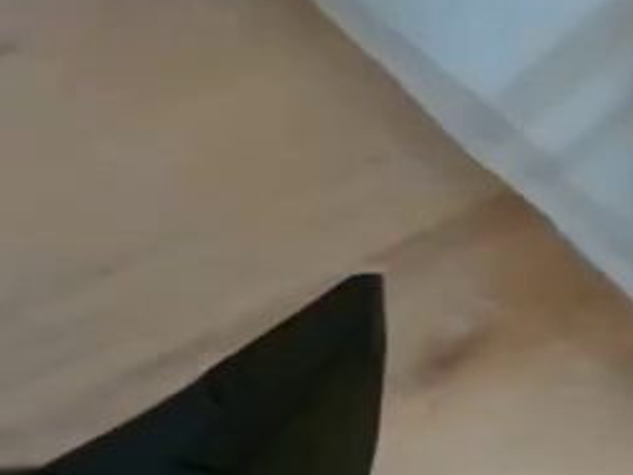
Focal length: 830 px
Query: Tell me which of the point at x=252, y=250 and the point at x=143, y=420 is more distant from the lens.
Result: The point at x=252, y=250
Query: Less than 27 cm between the lens and the point at x=31, y=92?
Result: Yep
Query: From where the camera is, is the point at x=184, y=448 the more distant one compared to the point at x=369, y=158?
Result: Nope
Query: how far apart the point at x=184, y=448 and the point at x=143, y=420
Result: 0.7 cm
